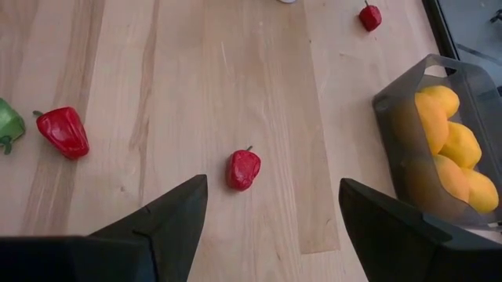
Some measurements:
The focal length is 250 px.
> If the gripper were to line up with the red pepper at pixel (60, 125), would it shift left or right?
left
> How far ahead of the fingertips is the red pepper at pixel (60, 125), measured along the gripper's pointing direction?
about 2.8 inches
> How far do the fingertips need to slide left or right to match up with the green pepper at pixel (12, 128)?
left by 6.8 inches
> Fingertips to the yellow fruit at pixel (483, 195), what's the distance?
about 12.8 inches
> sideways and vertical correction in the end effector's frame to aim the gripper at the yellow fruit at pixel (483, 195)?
right by 10.3 inches and down by 4.2 inches
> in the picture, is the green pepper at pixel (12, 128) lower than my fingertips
no
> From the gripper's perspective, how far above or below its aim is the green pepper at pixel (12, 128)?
up by 0.2 inches
